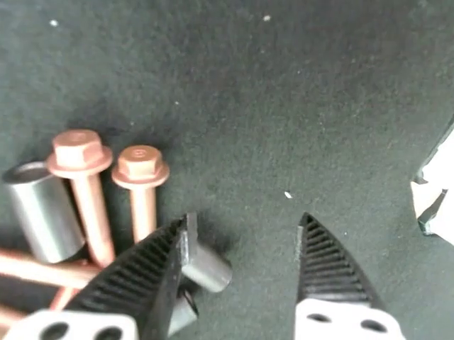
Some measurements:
Q: How long do you think the grey sleeve seen at (x=42, y=212) is in mm?
A: 43
Q: Find which of the short dark sleeve seen at (x=207, y=266) and the grey sleeve seen at (x=42, y=212) lies farther from the camera.
A: short dark sleeve
Q: How far off is the black mat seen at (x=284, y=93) from whoever took this picture in mm?
A: 151
